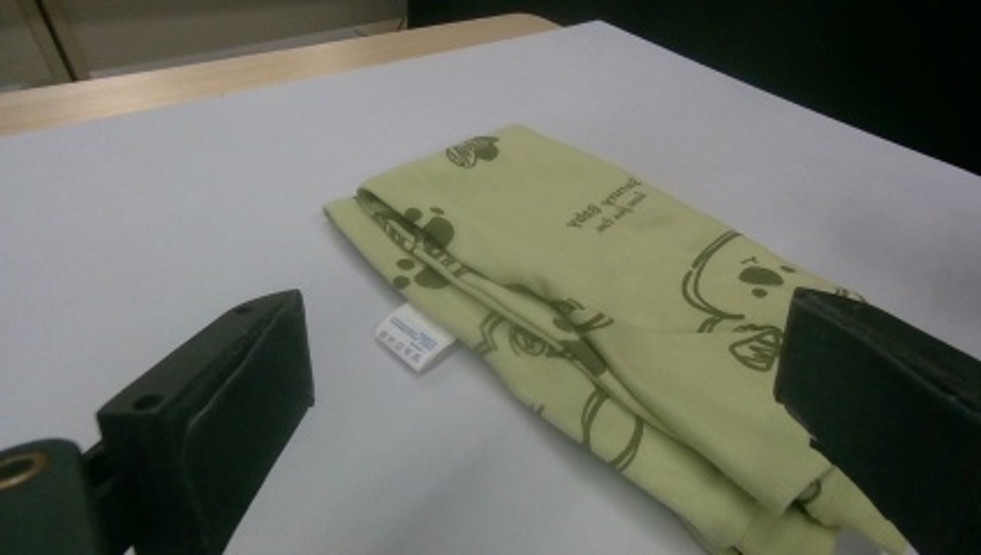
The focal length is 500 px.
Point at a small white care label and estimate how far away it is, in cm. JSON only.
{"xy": [412, 338], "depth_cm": 18.8}
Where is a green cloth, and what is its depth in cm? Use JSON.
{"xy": [611, 297], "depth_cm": 19.1}
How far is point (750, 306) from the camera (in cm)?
18.4
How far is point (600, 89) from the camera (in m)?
0.396
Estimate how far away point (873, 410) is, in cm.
7.0
